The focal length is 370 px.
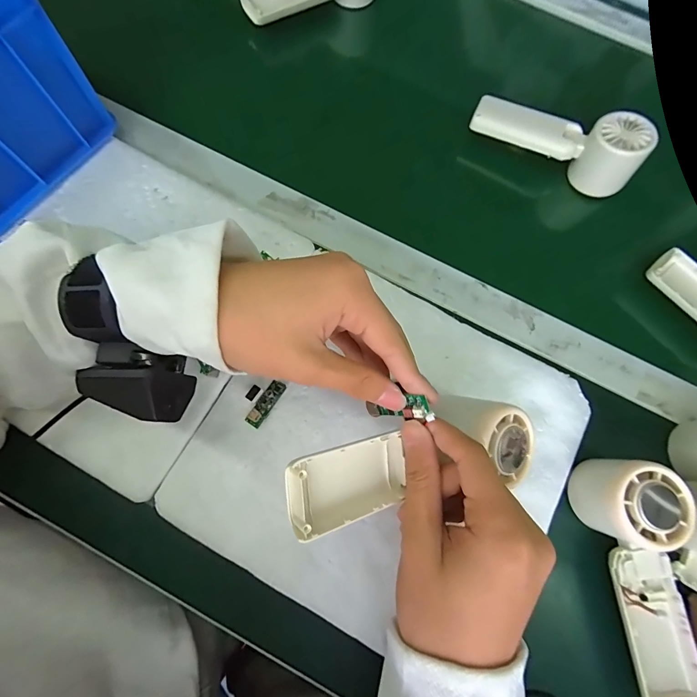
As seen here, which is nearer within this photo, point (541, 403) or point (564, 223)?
point (541, 403)

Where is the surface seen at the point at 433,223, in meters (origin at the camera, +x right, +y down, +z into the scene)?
(0.135, -0.198, 0.580)

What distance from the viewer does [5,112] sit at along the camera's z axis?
0.901 feet

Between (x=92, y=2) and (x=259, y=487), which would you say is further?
(x=92, y=2)

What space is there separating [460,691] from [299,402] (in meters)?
0.19

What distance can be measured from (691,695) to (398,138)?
1.862 ft

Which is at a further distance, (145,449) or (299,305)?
(145,449)

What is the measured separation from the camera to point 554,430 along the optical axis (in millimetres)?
298

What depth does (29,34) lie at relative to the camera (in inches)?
10.15

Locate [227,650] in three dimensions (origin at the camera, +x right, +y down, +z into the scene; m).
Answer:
(-0.154, 0.383, 0.463)

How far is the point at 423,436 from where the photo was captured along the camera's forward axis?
208mm

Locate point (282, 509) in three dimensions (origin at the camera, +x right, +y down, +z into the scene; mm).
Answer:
(-49, 118, 270)

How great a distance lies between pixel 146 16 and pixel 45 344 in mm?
661

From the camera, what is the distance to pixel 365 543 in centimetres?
26.9

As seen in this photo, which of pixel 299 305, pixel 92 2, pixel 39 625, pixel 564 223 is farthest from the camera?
pixel 92 2

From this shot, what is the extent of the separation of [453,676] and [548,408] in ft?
0.68

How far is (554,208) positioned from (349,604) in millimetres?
447

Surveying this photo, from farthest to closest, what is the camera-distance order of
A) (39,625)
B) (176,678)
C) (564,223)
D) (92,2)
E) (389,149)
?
(92,2) → (389,149) → (564,223) → (176,678) → (39,625)

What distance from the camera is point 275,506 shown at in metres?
0.27

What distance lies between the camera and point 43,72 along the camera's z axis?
277 mm

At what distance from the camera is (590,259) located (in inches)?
21.49

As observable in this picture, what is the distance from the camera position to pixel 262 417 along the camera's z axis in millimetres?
281

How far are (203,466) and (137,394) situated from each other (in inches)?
3.91
